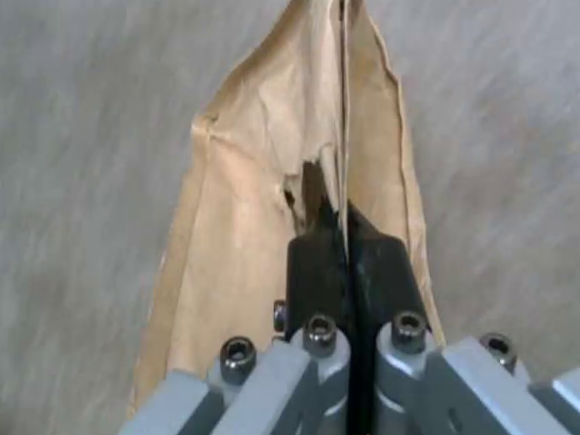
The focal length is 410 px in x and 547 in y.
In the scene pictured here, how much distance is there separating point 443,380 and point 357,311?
3.1 cm

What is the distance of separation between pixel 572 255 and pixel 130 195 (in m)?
0.224

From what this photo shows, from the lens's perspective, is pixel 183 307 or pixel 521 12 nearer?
pixel 183 307

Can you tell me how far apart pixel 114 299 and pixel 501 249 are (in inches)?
7.37

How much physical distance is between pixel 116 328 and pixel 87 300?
2.2cm

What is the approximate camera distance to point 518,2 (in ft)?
0.845

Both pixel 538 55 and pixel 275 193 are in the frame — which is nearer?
pixel 275 193

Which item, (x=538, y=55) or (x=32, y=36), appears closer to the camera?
(x=538, y=55)

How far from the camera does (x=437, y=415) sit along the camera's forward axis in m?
0.083

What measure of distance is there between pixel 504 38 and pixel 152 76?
0.220 m

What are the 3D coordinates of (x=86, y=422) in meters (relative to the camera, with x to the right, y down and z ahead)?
(-0.089, 0.067, 0.179)

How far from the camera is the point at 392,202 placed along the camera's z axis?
174 mm

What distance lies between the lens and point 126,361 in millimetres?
188

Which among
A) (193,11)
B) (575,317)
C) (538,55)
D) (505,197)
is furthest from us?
(193,11)

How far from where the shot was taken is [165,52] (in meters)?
0.274

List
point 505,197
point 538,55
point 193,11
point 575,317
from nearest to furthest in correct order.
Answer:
point 575,317, point 505,197, point 538,55, point 193,11

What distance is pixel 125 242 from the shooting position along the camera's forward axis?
8.47 inches

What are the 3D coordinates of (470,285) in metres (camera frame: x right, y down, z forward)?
(0.083, 0.023, 0.185)

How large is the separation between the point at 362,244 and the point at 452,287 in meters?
0.084

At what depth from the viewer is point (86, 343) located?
194 mm

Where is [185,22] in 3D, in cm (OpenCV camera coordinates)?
(-7.2, -10.0, 28.5)

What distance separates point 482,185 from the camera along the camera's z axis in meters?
0.206

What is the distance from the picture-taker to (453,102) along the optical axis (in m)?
0.230
